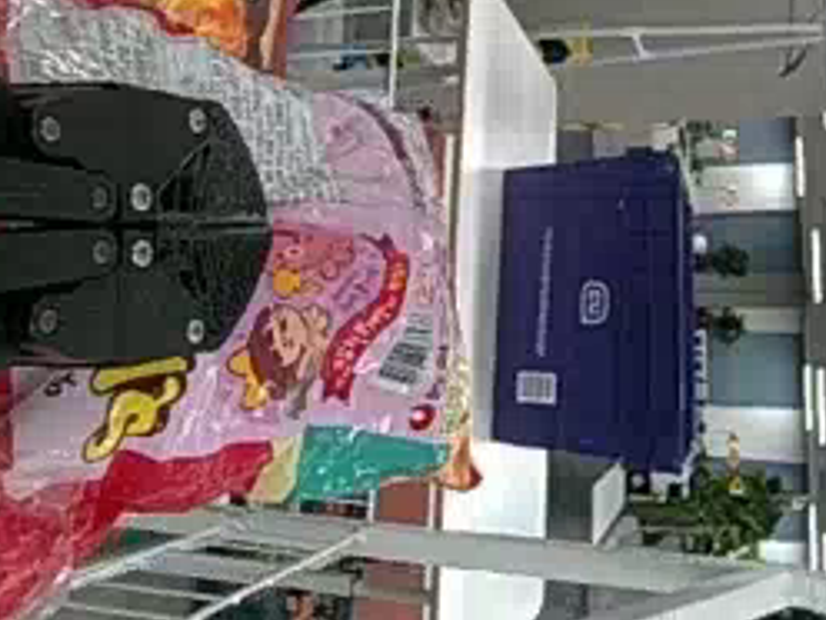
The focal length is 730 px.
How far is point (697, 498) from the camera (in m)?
8.150
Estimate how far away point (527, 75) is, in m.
1.543
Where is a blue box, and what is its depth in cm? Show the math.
Position in the image: (594, 345)
Endpoints: (594, 161), (594, 455)
Apparent size = 455 - 161 = 294 px
Actual size ≈ 49.9 cm
Distance from the camera = focal length * actual size / apparent size = 730 * 49.9 / 294 = 123.9 cm
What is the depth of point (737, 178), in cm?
912.4
